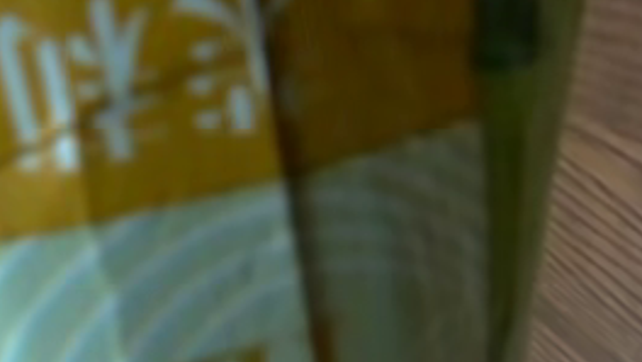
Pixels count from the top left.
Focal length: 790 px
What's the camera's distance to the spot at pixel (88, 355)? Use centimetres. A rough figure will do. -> The camera is 5 cm from the spot at pixel (88, 355).
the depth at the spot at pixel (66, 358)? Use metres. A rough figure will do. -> I'd say 0.05 m.
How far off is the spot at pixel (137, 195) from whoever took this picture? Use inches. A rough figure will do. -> 2 in.
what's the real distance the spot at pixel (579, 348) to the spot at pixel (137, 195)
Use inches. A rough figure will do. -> Around 12 in.
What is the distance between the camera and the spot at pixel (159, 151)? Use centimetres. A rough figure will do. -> It's roughly 5 cm from the lens.
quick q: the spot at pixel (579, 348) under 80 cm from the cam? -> yes
